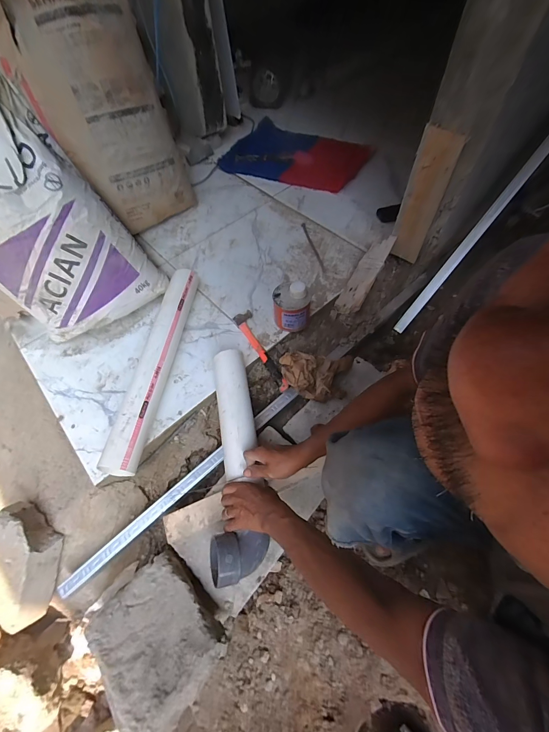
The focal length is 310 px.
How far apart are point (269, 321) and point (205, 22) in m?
1.075

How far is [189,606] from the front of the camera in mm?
541

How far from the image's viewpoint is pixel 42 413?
2.596ft

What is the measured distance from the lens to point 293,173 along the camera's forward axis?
4.039ft

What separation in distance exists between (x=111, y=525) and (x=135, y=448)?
0.200 m

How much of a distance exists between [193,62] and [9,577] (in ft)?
5.147

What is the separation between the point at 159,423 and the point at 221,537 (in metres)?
0.301

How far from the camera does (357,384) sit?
767 millimetres

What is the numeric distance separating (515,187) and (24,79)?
4.115 ft

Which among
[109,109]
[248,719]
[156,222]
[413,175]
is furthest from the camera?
[156,222]

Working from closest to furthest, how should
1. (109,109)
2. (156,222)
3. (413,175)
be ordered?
(413,175) → (109,109) → (156,222)

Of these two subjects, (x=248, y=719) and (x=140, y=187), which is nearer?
(x=248, y=719)

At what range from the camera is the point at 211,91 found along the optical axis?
1.200 meters

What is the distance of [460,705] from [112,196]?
1.223m

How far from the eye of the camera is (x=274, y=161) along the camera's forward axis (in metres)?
1.245

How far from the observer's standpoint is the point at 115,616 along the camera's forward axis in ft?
1.764

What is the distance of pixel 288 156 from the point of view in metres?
1.249

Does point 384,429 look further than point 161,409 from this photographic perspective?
No

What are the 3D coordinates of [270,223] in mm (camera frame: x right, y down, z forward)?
(-12, -511, 1101)

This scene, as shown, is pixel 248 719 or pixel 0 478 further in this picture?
pixel 0 478

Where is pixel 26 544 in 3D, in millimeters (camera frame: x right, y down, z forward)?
(-494, 355, 607)

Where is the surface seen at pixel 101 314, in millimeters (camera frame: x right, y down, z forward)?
(-444, -132, 786)

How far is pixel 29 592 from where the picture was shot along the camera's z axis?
608 mm
